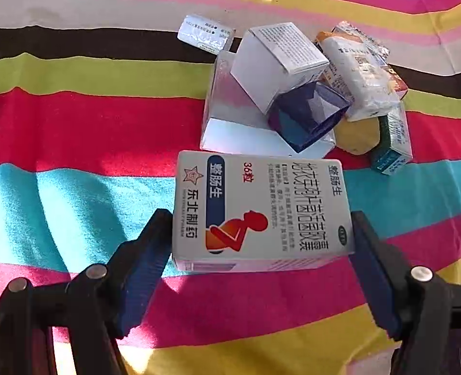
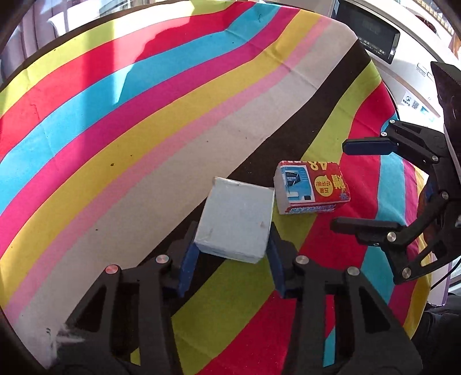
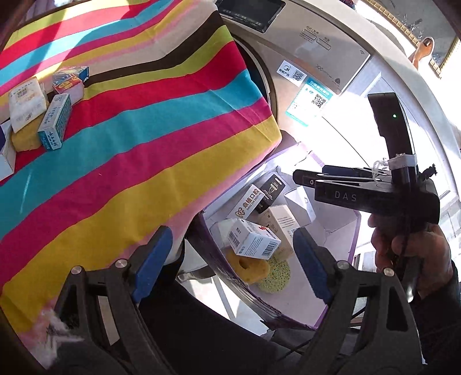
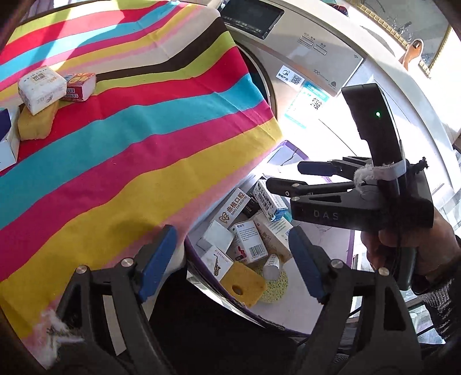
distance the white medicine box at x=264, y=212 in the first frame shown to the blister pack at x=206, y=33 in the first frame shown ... 18.6 centimeters
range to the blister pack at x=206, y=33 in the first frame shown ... 22.5 centimeters
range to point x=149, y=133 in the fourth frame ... 17.9 centimeters
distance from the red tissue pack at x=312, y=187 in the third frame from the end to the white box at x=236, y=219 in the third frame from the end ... 6.5 centimeters
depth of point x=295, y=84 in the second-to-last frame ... 32.5 centimeters
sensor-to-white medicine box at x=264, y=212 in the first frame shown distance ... 10.3 centimeters
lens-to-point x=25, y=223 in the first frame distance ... 14.8 centimeters
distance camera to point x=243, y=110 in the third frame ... 29.2 centimeters
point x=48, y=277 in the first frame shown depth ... 14.1 centimeters
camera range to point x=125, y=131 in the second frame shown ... 17.3 centimeters
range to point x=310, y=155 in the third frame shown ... 36.2 centimeters
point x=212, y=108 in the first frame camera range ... 17.6 centimeters
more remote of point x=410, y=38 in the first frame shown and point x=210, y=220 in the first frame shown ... Point x=410, y=38 in the first frame shown
